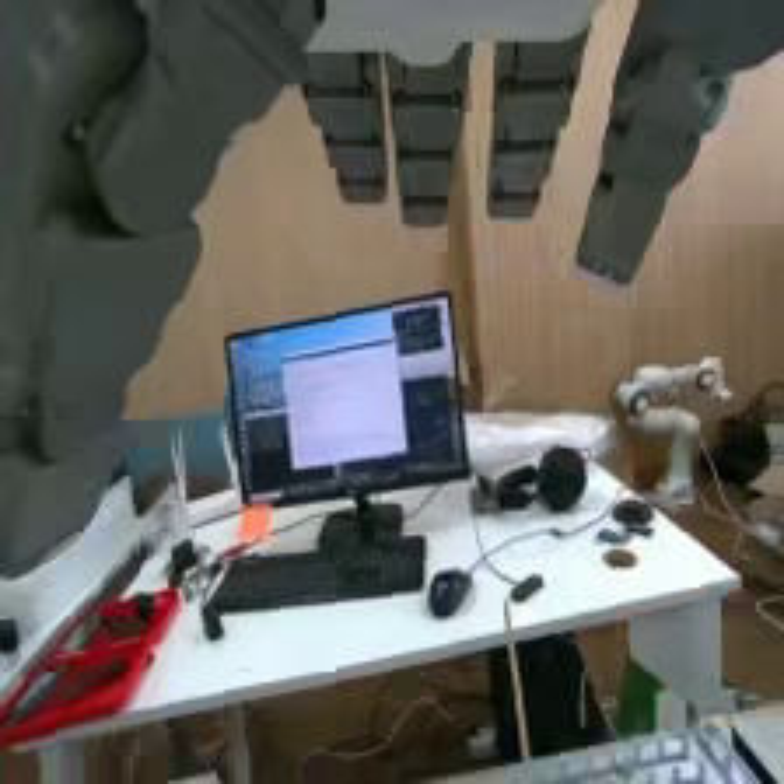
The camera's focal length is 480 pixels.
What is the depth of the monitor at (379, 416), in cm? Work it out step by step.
True size ~ 53.0 cm
Edge pixels: (237, 431), (460, 409)
Size in pixels = sqrt((460 - 237)**2 + (431 - 409)**2) = 224 px
Depth = focal length * true size / size in pixels = 480 * 53.0 / 224 = 113.6 cm
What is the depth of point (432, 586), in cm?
86.1
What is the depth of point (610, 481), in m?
1.171
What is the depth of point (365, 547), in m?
1.054
